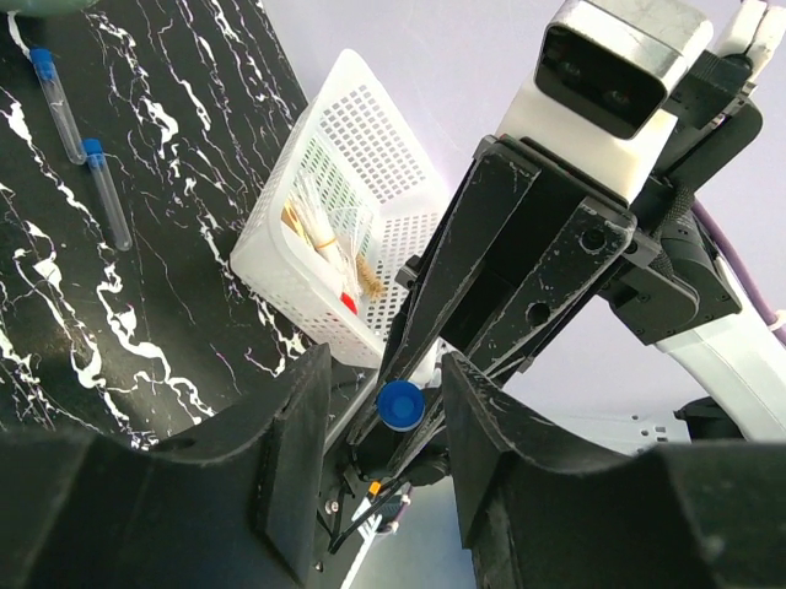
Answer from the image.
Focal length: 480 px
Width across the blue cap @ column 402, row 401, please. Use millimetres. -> 13 mm
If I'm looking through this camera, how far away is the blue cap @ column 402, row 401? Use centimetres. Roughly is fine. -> 13 cm
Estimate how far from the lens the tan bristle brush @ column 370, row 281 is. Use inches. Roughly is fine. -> 24 in
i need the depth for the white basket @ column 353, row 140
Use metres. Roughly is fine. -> 0.65 m
